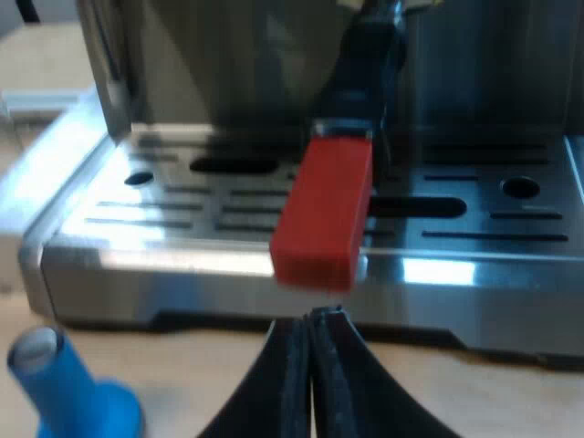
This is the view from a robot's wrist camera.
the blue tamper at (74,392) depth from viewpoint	0.244 m
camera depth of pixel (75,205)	0.334 m
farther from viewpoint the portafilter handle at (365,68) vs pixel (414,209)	pixel (414,209)
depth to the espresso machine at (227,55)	0.348 m
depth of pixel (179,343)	0.318 m
